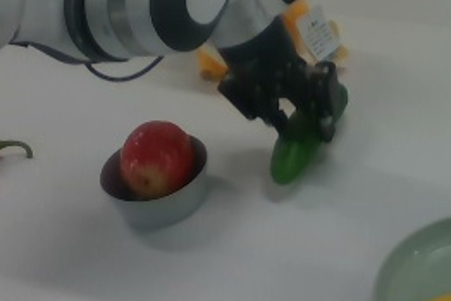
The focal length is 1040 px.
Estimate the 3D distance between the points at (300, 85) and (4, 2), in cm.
41.9
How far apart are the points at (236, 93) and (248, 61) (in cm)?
9.3
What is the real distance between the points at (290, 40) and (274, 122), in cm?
12.2
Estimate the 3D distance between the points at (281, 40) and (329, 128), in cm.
12.9
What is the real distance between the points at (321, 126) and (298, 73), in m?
0.08
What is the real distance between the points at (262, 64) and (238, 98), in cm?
9.9
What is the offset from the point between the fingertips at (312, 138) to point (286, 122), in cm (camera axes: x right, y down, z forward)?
-2.9, -1.7, 0.4
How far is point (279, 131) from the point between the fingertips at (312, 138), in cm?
3.8
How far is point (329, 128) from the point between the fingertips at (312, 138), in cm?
4.1
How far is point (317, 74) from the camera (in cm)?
107.8
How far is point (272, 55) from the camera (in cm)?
105.2
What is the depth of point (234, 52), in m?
1.04
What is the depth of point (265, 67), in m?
1.05
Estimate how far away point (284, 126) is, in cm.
116.6
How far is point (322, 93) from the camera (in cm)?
108.5
